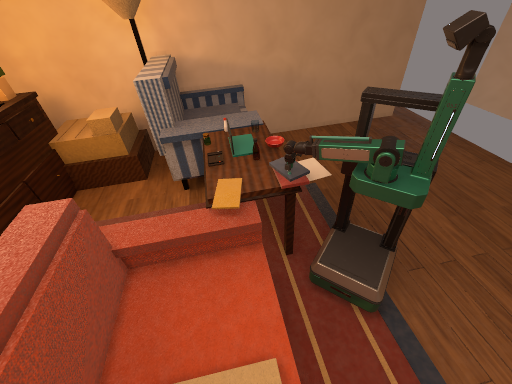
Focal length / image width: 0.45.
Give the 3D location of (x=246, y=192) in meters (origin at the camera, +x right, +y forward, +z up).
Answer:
(-0.059, 1.509, -0.003)

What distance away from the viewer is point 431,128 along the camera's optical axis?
107.4 centimetres

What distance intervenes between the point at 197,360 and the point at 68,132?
9.610ft

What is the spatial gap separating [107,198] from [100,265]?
6.216 ft

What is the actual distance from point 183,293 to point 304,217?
4.489ft

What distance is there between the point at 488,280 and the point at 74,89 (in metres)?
4.478

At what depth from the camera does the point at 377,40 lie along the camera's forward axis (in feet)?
10.698

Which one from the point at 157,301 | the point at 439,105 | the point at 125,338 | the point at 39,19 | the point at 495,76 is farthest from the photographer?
the point at 495,76

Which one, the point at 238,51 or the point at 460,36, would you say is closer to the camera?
the point at 460,36

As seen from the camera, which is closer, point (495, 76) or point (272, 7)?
point (272, 7)

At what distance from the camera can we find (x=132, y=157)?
2822 millimetres

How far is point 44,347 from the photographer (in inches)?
31.14

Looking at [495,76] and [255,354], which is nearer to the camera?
[255,354]

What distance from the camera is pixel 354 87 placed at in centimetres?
360.5

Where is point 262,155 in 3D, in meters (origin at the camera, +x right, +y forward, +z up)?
(0.049, 1.837, 0.277)

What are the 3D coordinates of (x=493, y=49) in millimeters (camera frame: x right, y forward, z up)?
(3625, 3700, 2175)

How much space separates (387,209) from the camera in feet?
7.788

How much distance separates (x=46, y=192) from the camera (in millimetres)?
2413

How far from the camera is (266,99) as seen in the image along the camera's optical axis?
3.463m

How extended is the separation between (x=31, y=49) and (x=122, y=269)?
2.882 metres

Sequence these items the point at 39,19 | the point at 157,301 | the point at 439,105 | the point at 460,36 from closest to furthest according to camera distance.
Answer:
the point at 460,36, the point at 439,105, the point at 157,301, the point at 39,19

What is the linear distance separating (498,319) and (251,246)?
1.656m

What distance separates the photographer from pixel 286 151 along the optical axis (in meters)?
1.416
